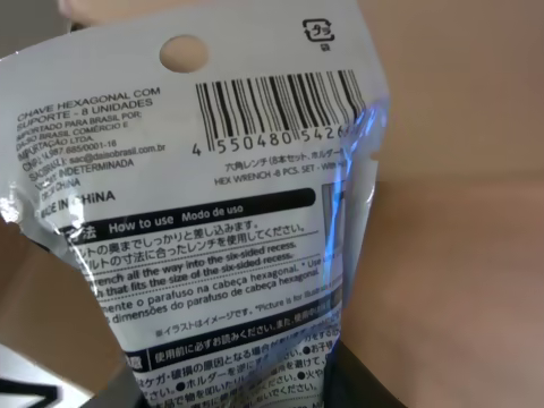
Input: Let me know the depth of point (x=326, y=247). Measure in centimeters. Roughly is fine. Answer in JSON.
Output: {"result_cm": 7}
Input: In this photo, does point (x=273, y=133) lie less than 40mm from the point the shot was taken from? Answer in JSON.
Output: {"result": false}
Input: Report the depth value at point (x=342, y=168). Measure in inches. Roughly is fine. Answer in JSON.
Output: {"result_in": 3}
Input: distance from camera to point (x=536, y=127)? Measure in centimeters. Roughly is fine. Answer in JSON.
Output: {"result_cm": 35}
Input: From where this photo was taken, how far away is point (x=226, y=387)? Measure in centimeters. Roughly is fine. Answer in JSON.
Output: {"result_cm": 6}
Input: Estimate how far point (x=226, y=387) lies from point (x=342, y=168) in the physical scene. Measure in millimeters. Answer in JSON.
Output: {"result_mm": 44}
